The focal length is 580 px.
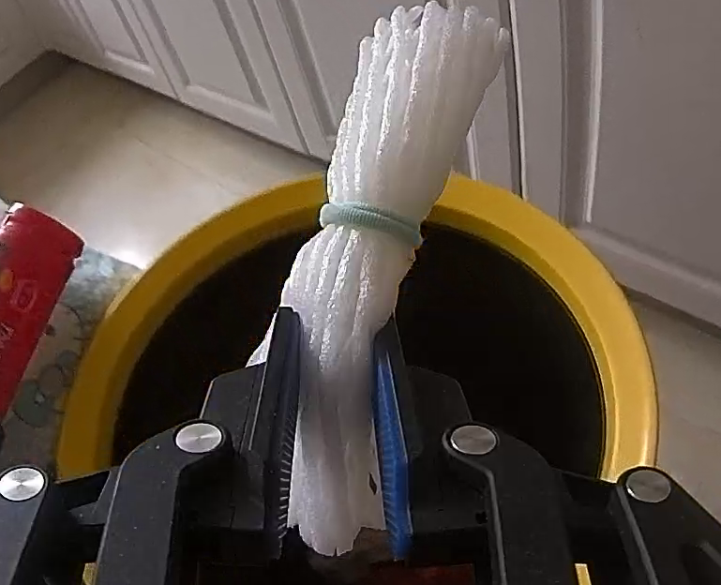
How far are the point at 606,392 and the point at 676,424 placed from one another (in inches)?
20.65

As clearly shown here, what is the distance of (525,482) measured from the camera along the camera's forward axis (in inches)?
3.02

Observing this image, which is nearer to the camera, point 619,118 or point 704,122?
point 704,122

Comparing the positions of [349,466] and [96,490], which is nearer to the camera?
[96,490]

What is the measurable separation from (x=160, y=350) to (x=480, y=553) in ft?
0.87

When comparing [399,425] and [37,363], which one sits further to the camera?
[37,363]

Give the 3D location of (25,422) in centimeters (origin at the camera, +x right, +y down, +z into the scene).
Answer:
(-16.0, 7.0, 24.3)

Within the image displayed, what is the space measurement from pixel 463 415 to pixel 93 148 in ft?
4.70

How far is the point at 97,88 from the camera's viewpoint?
1453 millimetres

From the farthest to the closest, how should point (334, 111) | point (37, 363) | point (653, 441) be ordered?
1. point (334, 111)
2. point (37, 363)
3. point (653, 441)

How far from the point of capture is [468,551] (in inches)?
2.95

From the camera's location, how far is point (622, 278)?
667 mm

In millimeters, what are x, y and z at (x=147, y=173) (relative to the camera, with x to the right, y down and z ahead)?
(-470, -252, 1192)

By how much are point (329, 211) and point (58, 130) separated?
156.5cm

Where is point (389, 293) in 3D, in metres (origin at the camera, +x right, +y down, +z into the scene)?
(0.006, 0.000, 0.117)

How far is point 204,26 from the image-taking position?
0.84 m

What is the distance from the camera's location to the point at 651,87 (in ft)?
1.44

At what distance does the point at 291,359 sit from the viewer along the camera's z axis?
0.11 m

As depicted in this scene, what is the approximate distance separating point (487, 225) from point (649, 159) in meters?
0.32

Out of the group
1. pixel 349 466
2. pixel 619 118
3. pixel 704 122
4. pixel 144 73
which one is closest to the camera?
pixel 349 466

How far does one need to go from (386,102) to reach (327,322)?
0.169ft

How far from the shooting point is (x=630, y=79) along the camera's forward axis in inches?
17.53

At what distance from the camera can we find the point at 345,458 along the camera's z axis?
0.12m
